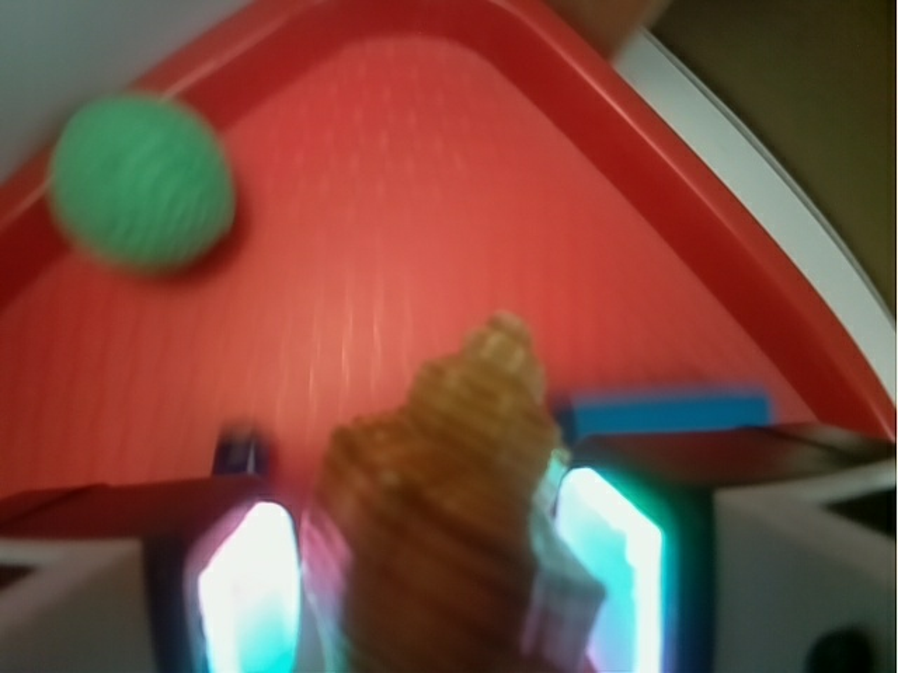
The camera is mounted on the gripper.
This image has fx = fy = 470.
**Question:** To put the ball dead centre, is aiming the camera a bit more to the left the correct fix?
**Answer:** yes

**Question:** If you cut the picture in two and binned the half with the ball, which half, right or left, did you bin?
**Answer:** left

